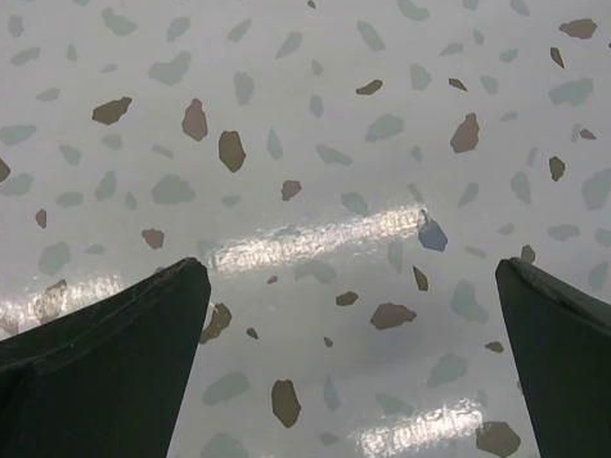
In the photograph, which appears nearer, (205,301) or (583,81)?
(205,301)

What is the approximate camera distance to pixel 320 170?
0.244m

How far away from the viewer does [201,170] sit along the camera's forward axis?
245 mm

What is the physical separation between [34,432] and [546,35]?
275 mm

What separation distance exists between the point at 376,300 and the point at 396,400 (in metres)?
0.046

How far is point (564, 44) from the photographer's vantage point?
0.252 m

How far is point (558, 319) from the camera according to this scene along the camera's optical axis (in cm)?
10.3

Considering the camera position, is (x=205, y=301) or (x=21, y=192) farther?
(x=21, y=192)

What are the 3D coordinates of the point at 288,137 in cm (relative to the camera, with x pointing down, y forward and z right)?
(-4.5, 24.6, -0.8)

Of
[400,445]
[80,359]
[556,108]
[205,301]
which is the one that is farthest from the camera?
[556,108]

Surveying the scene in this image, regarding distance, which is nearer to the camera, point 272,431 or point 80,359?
point 80,359

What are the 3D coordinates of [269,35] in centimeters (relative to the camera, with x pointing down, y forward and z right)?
(-9.7, 25.4, -1.8)

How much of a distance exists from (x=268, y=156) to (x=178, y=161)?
4.2 cm

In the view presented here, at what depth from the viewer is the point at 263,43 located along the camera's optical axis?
253mm

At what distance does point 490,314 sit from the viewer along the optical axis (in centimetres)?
23.4

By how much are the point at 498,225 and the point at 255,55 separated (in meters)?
0.147

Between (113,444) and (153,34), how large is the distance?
0.690ft

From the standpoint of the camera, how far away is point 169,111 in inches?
9.79

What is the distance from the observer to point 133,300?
113 mm

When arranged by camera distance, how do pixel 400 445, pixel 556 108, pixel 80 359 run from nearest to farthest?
1. pixel 80 359
2. pixel 400 445
3. pixel 556 108

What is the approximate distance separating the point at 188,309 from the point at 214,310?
0.324 feet

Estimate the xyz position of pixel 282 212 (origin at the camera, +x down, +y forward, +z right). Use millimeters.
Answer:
(-8, 241, -11)

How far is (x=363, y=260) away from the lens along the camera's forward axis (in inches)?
9.37
